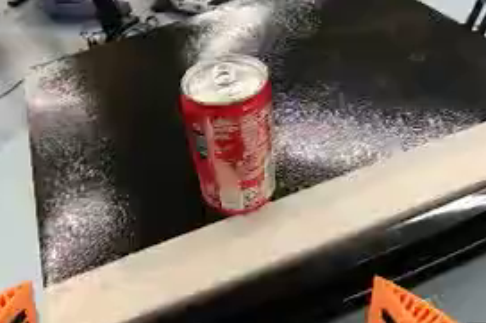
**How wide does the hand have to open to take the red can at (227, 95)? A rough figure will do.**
around 54 mm

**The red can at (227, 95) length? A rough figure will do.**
around 108 mm

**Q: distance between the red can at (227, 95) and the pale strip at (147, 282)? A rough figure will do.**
around 134 mm

